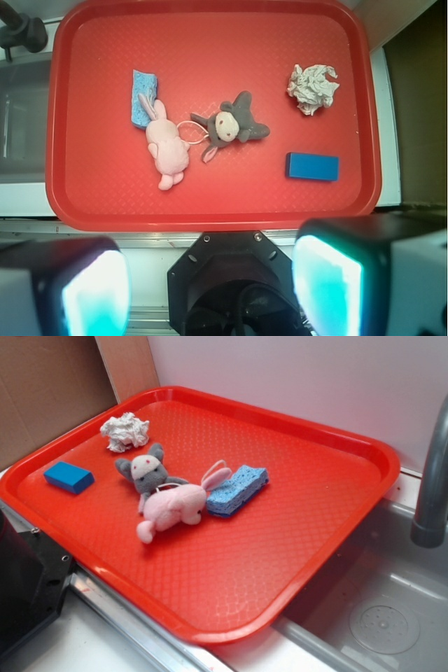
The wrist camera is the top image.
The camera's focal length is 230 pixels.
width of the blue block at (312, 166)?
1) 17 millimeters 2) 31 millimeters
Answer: 2)
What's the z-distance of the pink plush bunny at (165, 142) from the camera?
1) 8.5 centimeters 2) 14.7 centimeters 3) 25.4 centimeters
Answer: 3)
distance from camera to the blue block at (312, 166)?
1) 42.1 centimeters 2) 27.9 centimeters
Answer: 2)
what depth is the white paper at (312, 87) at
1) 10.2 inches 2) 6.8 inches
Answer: 1)
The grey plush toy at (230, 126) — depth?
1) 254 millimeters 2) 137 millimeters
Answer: 1)
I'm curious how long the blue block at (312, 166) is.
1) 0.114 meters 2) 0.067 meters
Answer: 2)
